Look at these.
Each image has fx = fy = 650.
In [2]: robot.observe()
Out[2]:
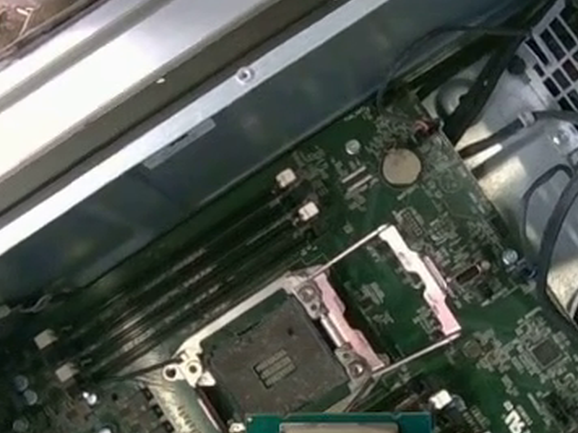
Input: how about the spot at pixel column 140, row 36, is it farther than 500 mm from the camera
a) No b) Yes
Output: a
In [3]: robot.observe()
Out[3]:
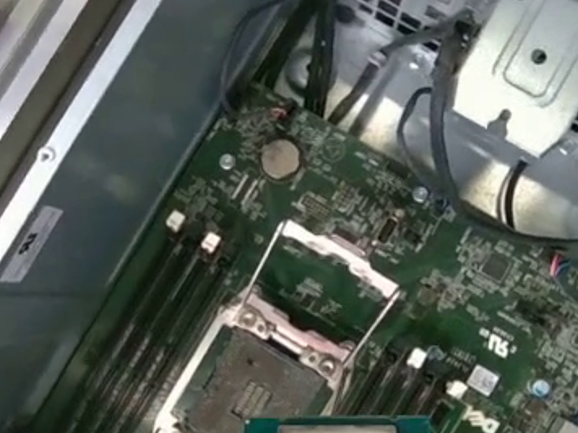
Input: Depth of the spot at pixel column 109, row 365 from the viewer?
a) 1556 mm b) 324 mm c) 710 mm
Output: b
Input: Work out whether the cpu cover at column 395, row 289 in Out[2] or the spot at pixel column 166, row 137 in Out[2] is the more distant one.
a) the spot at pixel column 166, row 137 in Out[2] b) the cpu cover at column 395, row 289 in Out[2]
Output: b
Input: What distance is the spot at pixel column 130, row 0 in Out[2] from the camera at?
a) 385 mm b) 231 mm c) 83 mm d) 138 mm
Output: a
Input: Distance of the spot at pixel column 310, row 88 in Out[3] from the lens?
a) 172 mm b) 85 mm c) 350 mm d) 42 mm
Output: c
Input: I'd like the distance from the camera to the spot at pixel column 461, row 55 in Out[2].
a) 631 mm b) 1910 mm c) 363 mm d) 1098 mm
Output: c
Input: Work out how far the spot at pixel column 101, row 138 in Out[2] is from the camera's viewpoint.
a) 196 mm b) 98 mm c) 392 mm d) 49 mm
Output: a
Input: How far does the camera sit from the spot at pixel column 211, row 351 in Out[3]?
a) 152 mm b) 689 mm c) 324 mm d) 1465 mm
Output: c
